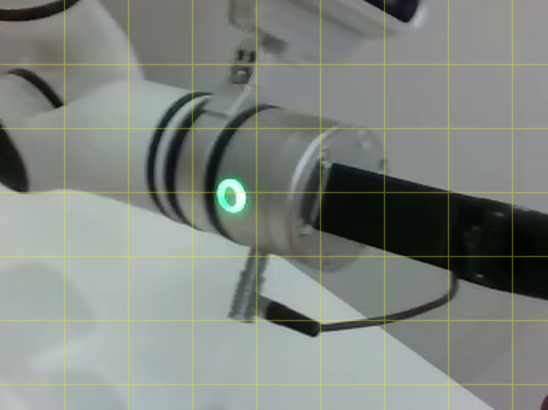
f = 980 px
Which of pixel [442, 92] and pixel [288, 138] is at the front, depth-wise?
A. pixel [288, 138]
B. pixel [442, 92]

A

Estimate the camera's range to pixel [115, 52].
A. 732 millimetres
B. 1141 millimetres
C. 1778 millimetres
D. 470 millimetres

D

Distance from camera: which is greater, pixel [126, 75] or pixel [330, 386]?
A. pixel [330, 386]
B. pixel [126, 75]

A

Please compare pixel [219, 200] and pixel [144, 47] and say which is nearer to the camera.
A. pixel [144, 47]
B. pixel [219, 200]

B

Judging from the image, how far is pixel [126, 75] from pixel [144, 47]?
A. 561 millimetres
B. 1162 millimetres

B

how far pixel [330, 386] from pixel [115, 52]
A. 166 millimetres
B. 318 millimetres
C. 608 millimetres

B

